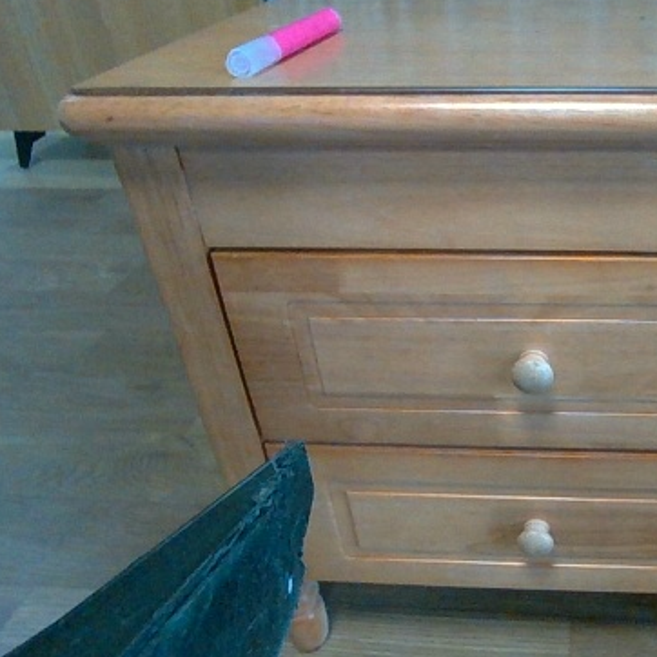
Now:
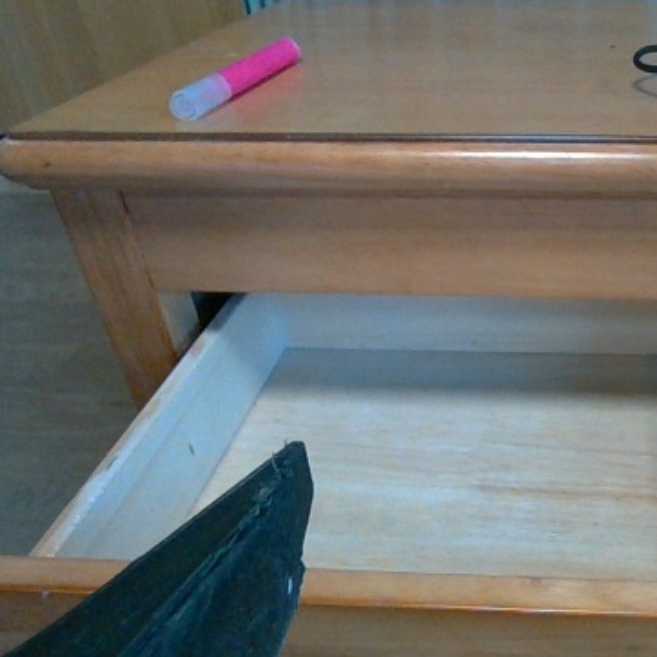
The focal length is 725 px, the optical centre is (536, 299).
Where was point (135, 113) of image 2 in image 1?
[190, 73]
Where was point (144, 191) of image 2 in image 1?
[200, 146]
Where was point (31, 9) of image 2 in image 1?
[51, 5]
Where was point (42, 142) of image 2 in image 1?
[105, 98]
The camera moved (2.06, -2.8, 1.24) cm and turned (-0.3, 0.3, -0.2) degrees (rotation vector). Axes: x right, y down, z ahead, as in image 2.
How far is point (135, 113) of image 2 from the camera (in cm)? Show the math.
In image 1: (190, 73)
Lens distortion: small
Corrected for the turn = (190, 73) rotated by (0.3, -0.3, 0.2) degrees = (186, 67)
Disparity in x = 186 - 135 = 51 px
Pixels from centre = 186 - 536 = -350 px
Depth = (focal length × move right - pixels from centre × move ahead) / disparity = (725 × 2.06 - (-350) × 1.24) / 51 = (1493.5 - (-434)) / 51 = 1927.5 / 51 = 37.8 cm
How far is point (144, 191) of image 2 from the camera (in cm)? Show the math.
In image 1: (200, 146)
Lens distortion: small
Corrected for the turn = (200, 146) rotated by (0.3, -0.3, 0.2) degrees = (196, 140)
Disparity in x = 196 - 144 = 52 px
Pixels from centre = 196 - 536 = -340 px
Depth = (focal length × move right - pixels from centre × move ahead) / disparity = (725 × 2.06 - (-340) × 1.24) / 52 = (1493.5 - (-421.6)) / 52 = 1915.1 / 52 = 36.8 cm
